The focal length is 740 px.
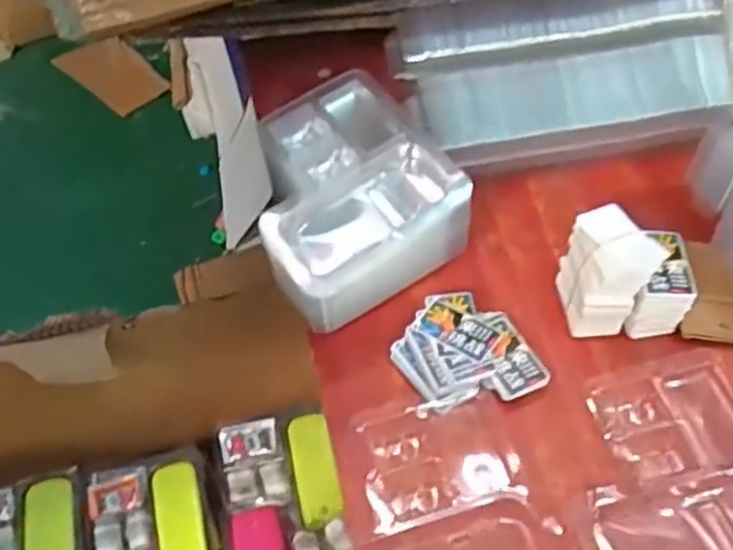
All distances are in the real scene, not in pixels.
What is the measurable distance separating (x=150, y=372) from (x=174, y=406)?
0.205 feet

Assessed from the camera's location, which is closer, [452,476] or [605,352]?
[452,476]

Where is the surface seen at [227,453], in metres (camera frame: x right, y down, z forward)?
(-0.135, 0.173, 0.715)

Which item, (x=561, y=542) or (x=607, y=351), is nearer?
(x=561, y=542)

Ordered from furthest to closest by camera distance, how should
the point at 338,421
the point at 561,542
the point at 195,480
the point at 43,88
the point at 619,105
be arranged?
the point at 43,88, the point at 195,480, the point at 619,105, the point at 338,421, the point at 561,542

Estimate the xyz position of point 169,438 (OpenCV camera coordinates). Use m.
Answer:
(-0.199, 0.164, 0.742)

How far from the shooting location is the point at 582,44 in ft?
1.698

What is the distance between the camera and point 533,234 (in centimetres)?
54.4

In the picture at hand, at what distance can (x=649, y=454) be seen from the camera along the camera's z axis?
420mm

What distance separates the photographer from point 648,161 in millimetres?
570

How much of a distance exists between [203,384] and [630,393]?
41.1 centimetres

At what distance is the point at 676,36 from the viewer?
0.525 metres

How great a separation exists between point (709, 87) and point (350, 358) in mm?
313

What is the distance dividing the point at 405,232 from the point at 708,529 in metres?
0.235

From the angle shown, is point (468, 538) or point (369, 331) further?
point (369, 331)

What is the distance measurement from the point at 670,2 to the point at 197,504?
22.62 inches

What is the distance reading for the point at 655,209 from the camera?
563mm

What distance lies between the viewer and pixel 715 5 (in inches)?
20.70

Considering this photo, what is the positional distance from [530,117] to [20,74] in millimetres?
1718

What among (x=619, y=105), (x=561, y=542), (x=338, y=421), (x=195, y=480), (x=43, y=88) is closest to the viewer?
(x=561, y=542)

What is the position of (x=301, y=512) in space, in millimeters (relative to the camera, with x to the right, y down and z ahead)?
(-61, 223, 692)

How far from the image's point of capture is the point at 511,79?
52.1 centimetres

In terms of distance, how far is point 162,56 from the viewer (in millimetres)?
1889
